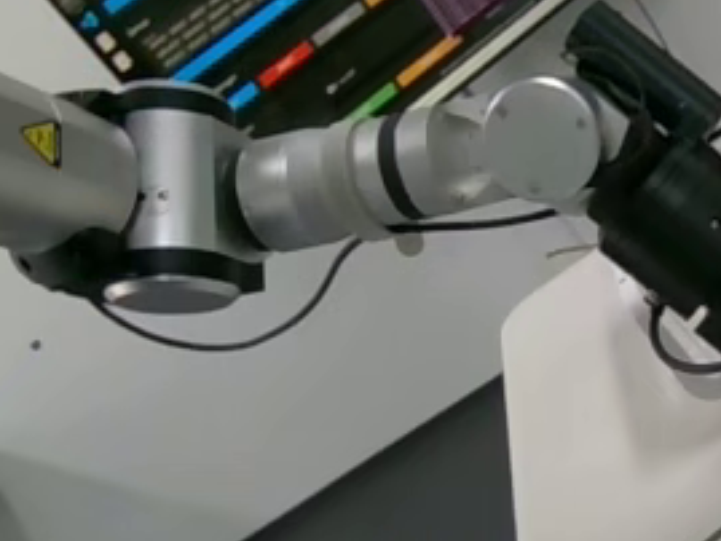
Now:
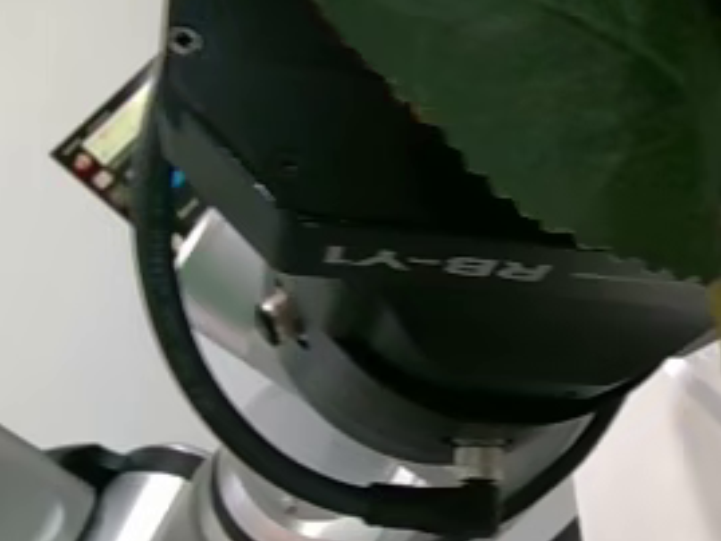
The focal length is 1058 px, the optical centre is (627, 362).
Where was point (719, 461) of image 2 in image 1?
[647, 383]
